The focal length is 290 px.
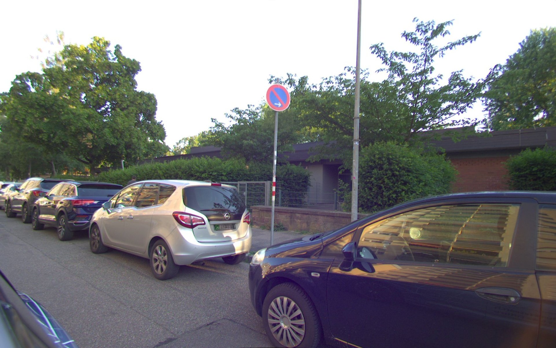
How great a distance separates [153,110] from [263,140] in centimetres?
1320

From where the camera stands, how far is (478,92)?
8.69m

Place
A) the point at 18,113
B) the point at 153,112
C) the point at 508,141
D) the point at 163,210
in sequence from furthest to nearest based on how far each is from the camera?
the point at 153,112 → the point at 18,113 → the point at 508,141 → the point at 163,210

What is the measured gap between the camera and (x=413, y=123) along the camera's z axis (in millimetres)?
10647

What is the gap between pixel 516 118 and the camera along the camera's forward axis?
123 ft

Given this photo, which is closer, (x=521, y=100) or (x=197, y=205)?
(x=197, y=205)

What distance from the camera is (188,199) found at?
4.61 meters

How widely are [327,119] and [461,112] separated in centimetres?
473

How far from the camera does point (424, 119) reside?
36.2 feet

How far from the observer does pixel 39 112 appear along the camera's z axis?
65.6 feet

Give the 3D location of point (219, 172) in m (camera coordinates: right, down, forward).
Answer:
(-2.31, 0.00, 12.40)

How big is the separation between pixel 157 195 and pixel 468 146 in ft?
47.9

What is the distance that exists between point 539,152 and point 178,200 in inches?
526

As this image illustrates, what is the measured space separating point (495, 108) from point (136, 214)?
50217mm

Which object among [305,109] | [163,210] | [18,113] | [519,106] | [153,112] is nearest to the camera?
[163,210]

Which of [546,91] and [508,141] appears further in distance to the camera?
[546,91]

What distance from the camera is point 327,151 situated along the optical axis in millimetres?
13129

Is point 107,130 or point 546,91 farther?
point 546,91

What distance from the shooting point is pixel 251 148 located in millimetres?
16913

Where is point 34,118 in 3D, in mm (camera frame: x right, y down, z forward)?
(-16779, -3689, 20257)

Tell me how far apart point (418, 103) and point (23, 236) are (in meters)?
12.2

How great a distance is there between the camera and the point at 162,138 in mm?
27361

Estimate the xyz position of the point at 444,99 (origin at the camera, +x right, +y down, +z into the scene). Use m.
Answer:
(6.24, -2.61, 10.56)
